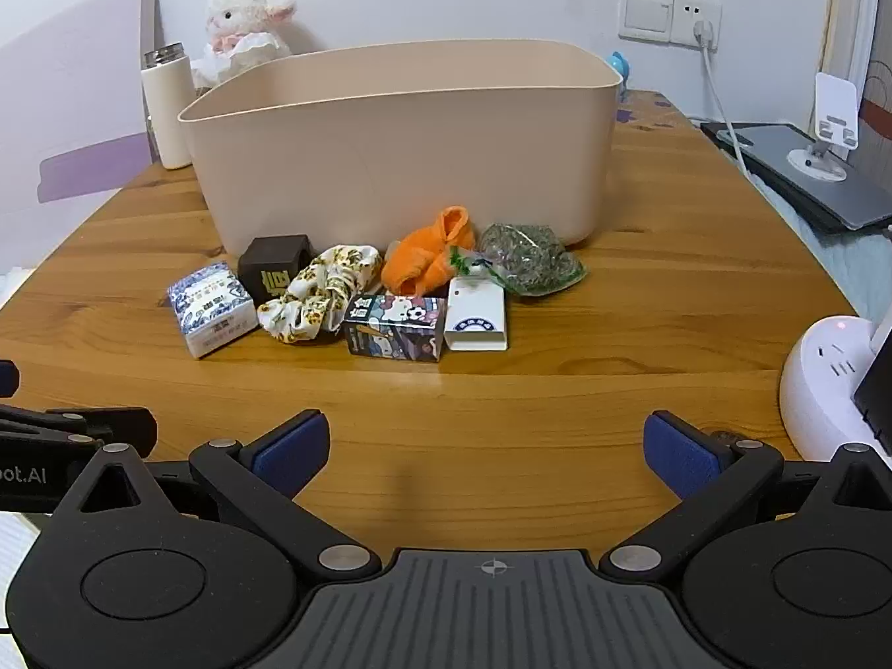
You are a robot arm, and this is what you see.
Estimate the cartoon box located at (384, 326)'s real width, not how big it looks in the image.
A) 5.0 cm B) 3.2 cm C) 2.1 cm
B
Need to know how long the cartoon box located at (384, 326) is before moving on.
A) 2.0 cm B) 8.2 cm C) 5.2 cm D) 3.2 cm
C
Find the distance between the green packet located at (523, 258) and the camera.
A) 18.0 cm B) 28.7 cm
B
Measure the straight-line distance from the cartoon box located at (384, 326) to the black box located at (270, 261).
A) 36.7 cm B) 4.8 cm C) 9.4 cm D) 18.6 cm
C
Estimate the distance between the camera and the black box located at (270, 261).
A) 27.6 cm B) 43.5 cm
A
Say the depth of the orange cloth located at (417, 267).
A) 27.2 cm B) 145.7 cm C) 47.6 cm D) 83.3 cm
A
